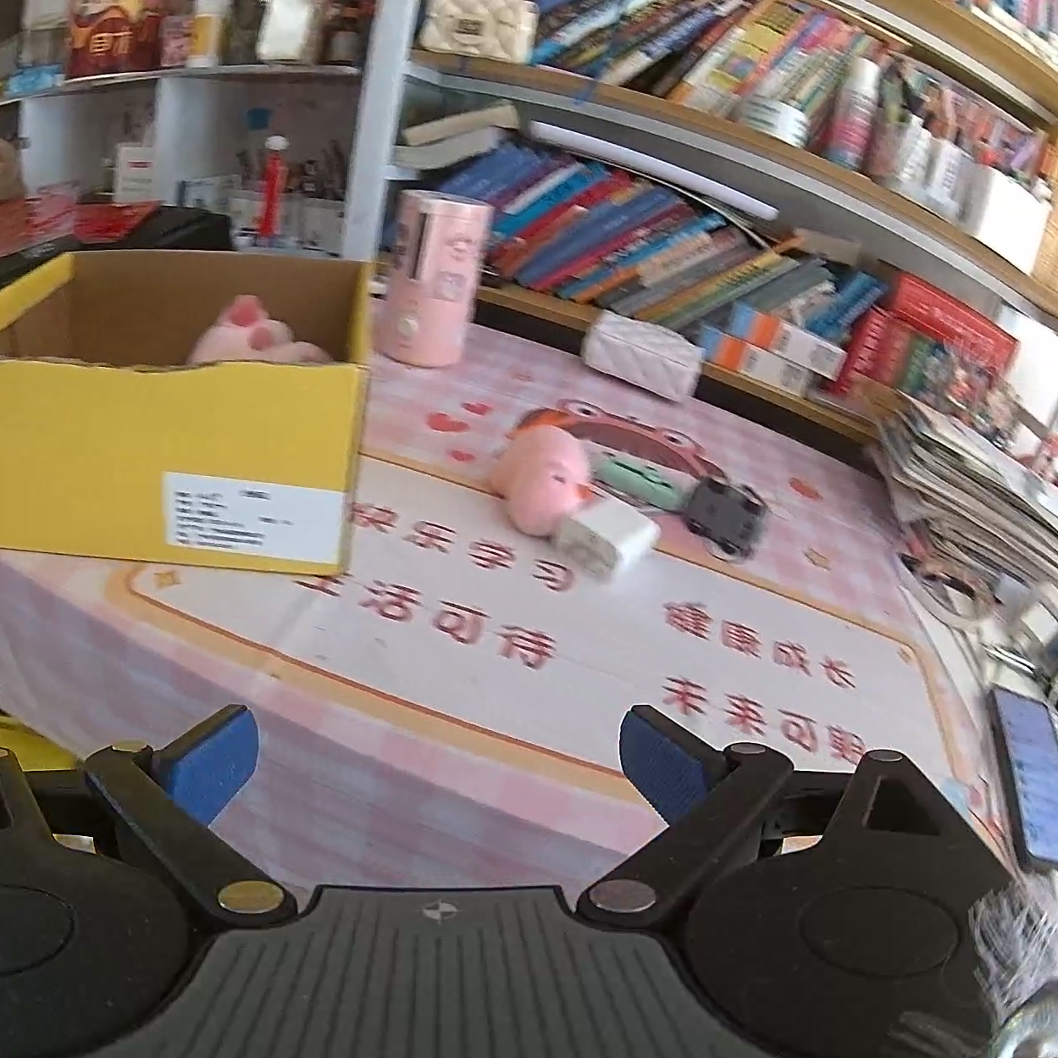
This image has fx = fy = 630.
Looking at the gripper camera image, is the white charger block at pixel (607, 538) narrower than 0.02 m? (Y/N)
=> N
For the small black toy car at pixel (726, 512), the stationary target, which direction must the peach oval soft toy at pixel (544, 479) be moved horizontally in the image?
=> right
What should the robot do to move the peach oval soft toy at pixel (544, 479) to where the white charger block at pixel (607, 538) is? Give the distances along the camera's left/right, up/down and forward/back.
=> right: 0.034 m, down: 0.035 m and back: 0.015 m
